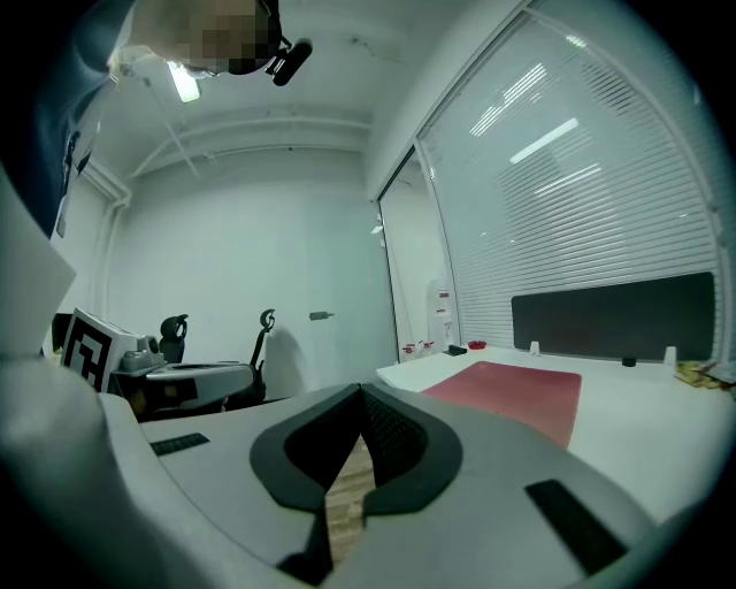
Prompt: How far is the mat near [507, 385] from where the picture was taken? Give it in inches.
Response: 15.9 inches.

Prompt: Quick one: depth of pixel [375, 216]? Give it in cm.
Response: 206.8 centimetres.

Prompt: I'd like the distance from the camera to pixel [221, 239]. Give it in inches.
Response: 64.3 inches.

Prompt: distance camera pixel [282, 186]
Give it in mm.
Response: 1880 millimetres.

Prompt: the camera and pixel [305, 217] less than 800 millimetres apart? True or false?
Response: False.

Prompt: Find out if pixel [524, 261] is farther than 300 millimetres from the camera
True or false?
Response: True.

